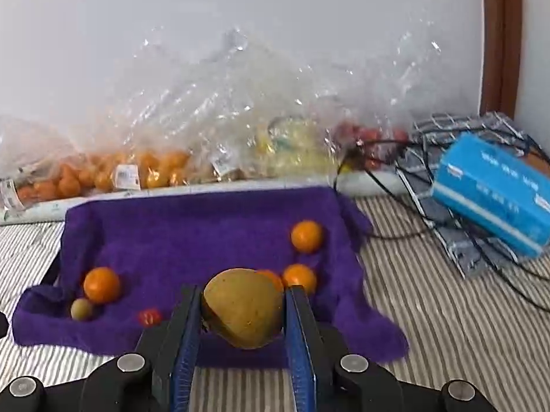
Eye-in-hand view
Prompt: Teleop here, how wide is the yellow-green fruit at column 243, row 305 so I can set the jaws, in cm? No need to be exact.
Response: Around 3 cm across.

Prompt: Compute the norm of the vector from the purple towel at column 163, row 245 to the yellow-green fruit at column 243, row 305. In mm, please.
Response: ~337 mm

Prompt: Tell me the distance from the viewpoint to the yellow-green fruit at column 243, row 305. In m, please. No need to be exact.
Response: I'd say 0.11 m.

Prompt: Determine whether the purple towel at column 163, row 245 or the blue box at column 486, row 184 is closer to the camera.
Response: Should be the blue box.

